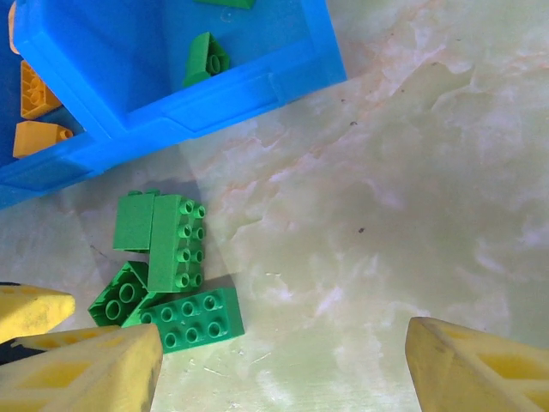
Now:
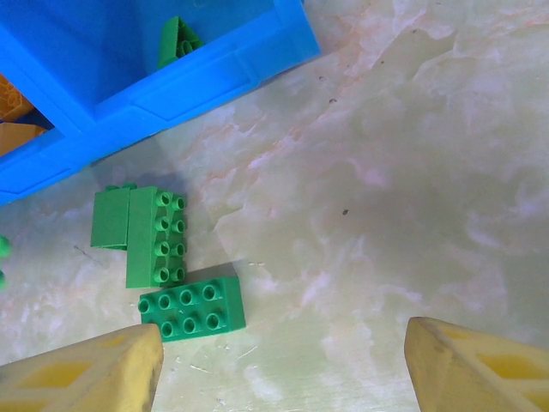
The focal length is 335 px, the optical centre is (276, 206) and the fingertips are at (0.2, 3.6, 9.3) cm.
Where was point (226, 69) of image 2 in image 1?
[257, 89]
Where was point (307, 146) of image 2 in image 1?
[327, 165]
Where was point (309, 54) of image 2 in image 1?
[335, 80]
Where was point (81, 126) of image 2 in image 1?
[113, 133]
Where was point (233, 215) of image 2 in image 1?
[252, 225]
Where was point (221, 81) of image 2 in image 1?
[250, 100]
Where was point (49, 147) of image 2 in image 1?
[78, 150]
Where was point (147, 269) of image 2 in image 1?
[170, 274]
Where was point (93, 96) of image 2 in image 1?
[125, 105]
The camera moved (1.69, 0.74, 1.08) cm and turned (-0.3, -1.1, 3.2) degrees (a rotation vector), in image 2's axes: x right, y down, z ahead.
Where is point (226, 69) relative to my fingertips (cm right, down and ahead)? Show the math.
Match in image 1: (257, 89)
Lens distortion: small
Corrected for the turn = (257, 89) rotated by (0.3, 1.1, -3.2) degrees = (257, 88)
Disparity in x = 257 - 226 = 31 px
Pixels from centre = 257 - 276 = -19 px
Depth = (focal length × move right - pixels from centre × move ahead) / disparity = (335 × 1.69 - (-19) × 1.08) / 31 = (566.15 - (-20.52)) / 31 = 586.67 / 31 = 18.9 cm
Right of the camera = (x - centre x) × depth / focal length = (226 - 276) × 18.9 / 335 = -2.8 cm
Down from the camera = (y - centre y) × depth / focal length = (69 - 206) × 18.9 / 335 = -7.7 cm
From the fingertips = (right, down, depth) - fingertips = (-2.8, -7.7, 18.9) - (0.2, 3.6, 9.3) = (-3.0, -11.3, 9.6) cm
Is that point where the fingertips would close? no
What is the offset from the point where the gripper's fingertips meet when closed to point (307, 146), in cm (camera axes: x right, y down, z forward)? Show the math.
Match in image 1: (327, 165)
Lens distortion: small
Corrected for the turn = (327, 165) rotated by (0.3, 1.1, -3.2) degrees = (331, 160)
Disparity in x = 331 - 307 = 24 px
Pixels from centre = 331 - 276 = 55 px
Depth = (focal length × move right - pixels from centre × move ahead) / disparity = (335 × 1.69 - 55 × 1.08) / 24 = (566.15 - 59.4) / 24 = 506.75 / 24 = 21.1 cm
Right of the camera = (x - centre x) × depth / focal length = (307 - 276) × 21.1 / 335 = 2.0 cm
Down from the camera = (y - centre y) × depth / focal length = (146 - 206) × 21.1 / 335 = -3.8 cm
From the fingertips = (right, down, depth) - fingertips = (2.0, -3.8, 21.1) - (0.2, 3.6, 9.3) = (1.8, -7.4, 11.8) cm
Is that point where the fingertips would close? no
